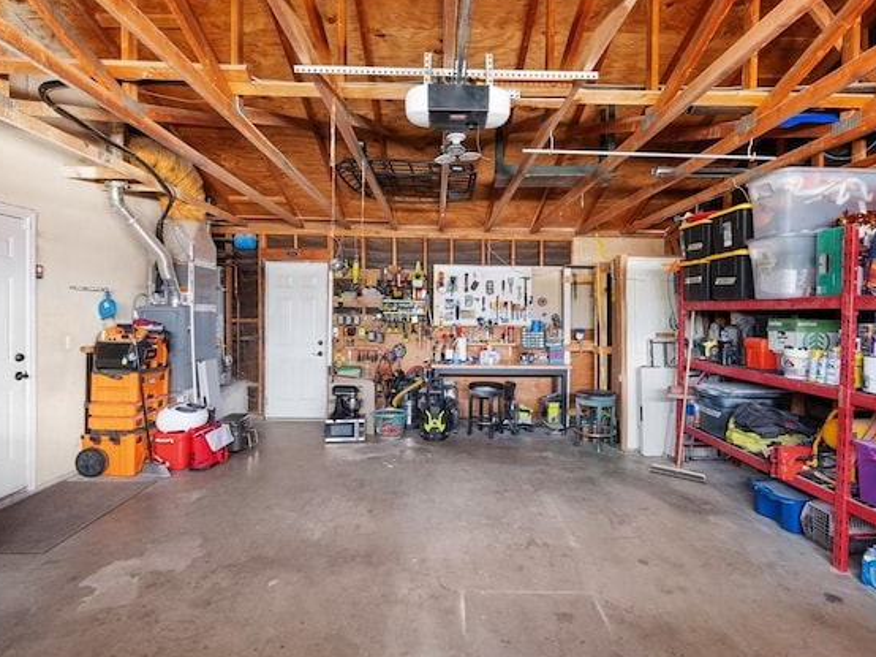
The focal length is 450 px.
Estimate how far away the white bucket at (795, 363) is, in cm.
308.6
